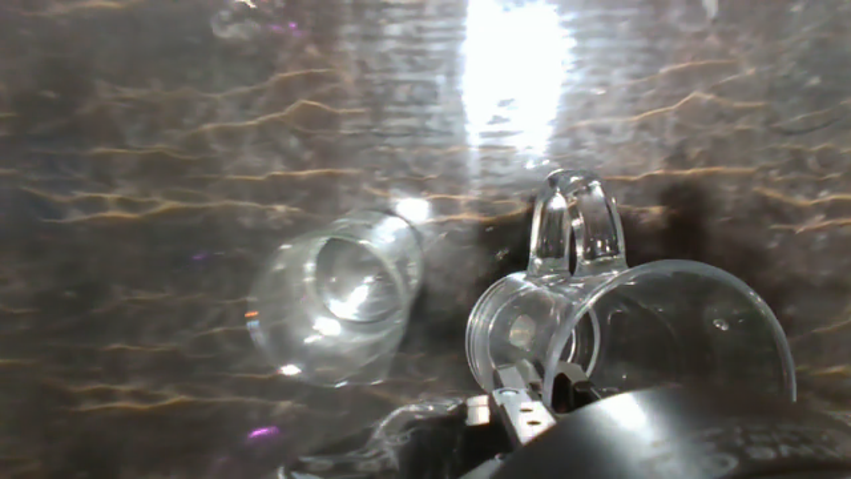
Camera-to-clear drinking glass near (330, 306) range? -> 0.434 m
